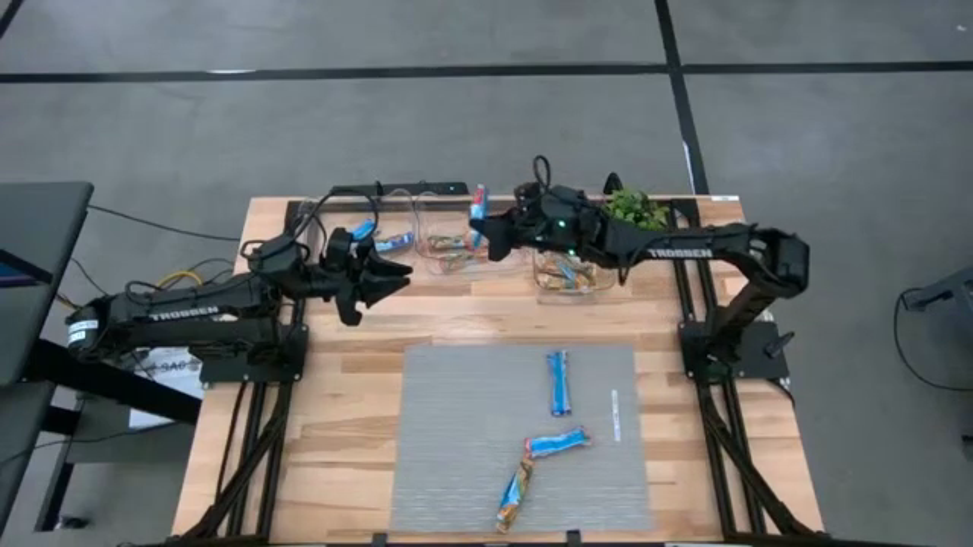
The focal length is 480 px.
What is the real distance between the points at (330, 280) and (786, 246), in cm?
68.2
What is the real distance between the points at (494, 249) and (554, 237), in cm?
10.3
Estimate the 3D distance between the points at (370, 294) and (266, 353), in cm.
29.0
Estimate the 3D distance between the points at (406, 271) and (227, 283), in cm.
28.2
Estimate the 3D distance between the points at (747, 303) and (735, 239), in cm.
16.3
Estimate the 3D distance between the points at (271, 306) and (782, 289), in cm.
76.4
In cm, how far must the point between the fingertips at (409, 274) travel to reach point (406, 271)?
1.7
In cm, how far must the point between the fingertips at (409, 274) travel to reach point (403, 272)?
2.0
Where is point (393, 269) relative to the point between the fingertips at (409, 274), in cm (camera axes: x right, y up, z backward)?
-3.0, 0.8, -1.5
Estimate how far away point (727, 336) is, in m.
0.884
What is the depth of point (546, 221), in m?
0.811
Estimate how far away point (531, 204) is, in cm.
78.3
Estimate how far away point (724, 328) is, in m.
0.878
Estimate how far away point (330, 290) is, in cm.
78.0
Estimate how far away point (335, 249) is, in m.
0.745
